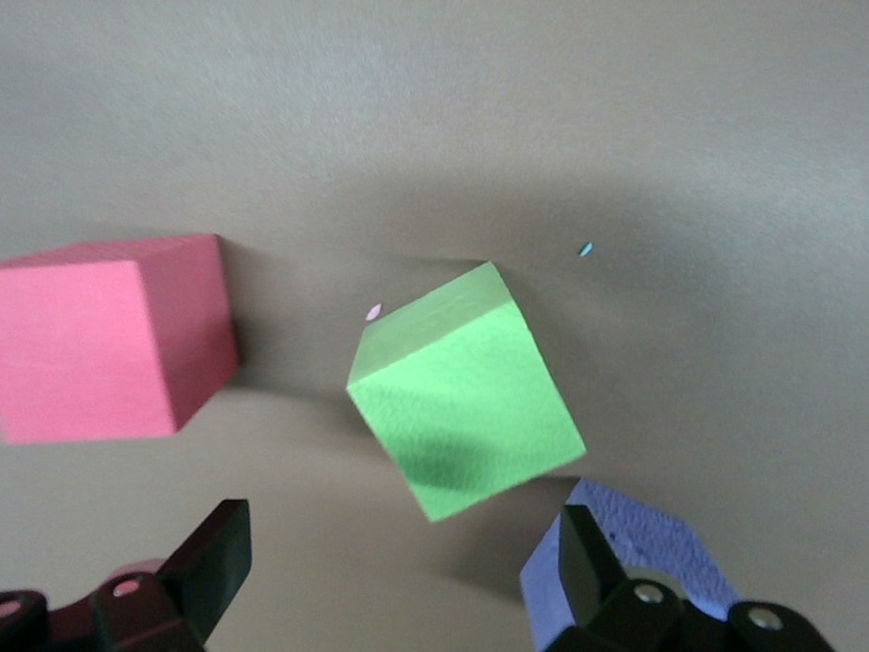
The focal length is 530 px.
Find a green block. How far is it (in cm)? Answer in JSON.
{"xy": [469, 394], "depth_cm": 16.9}
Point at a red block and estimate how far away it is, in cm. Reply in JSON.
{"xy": [116, 338], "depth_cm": 16.0}
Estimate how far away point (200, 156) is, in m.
0.202
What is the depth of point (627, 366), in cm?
22.7
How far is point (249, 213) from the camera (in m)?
0.208
